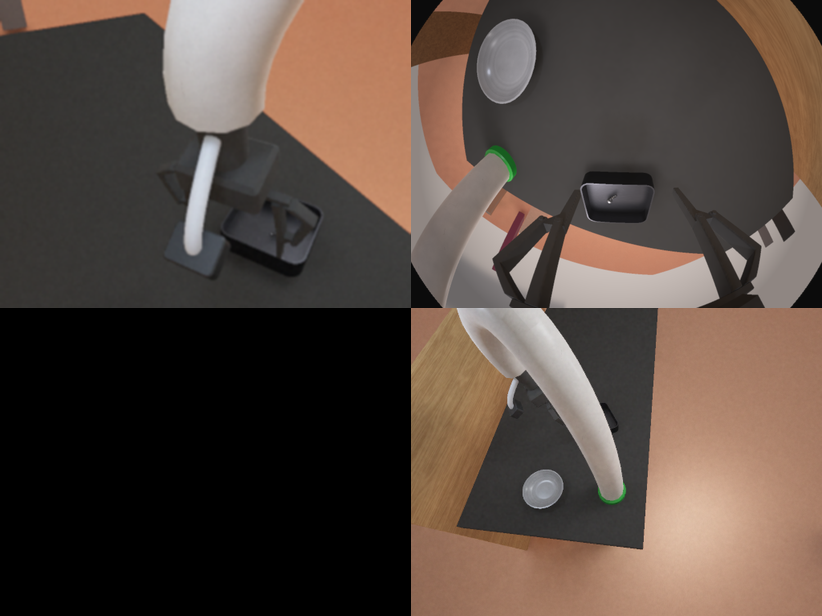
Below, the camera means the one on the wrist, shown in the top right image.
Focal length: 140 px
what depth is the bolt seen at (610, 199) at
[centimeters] 28.0 cm
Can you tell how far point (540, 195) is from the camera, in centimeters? 30.9 cm
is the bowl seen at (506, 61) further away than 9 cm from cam yes
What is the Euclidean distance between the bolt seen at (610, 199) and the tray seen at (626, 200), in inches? 1.4 in
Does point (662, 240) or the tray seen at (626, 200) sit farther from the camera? point (662, 240)
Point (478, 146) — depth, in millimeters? 242 mm
